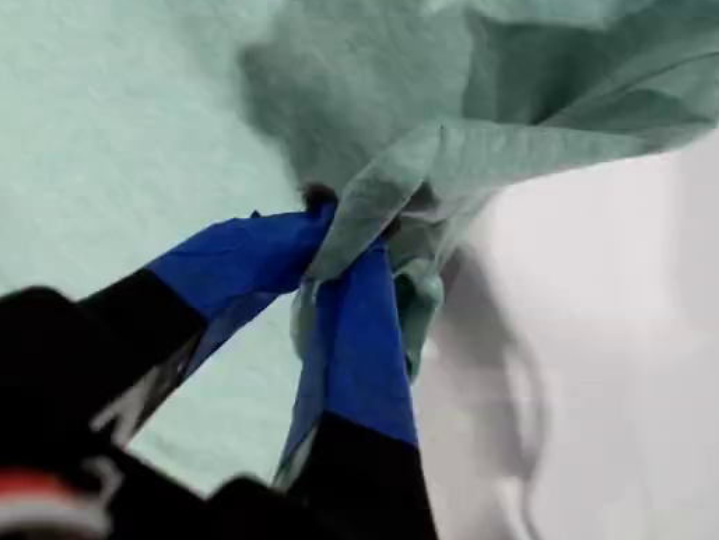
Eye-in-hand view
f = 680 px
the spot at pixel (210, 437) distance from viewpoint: 0.338 m
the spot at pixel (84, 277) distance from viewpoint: 0.315 m
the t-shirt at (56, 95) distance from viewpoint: 0.275 m
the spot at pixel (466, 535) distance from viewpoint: 0.320 m
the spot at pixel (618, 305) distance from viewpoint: 0.248 m
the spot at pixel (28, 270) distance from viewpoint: 0.325 m
